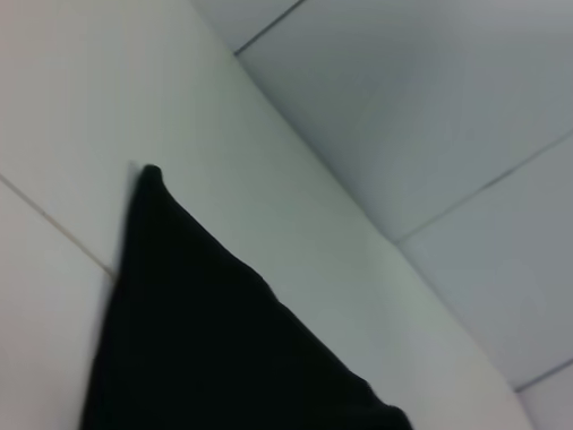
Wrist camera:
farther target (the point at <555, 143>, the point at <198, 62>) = the point at <555, 143>
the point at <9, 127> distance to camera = 0.33 metres
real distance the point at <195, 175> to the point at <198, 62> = 0.24 metres
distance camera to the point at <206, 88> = 0.67 metres
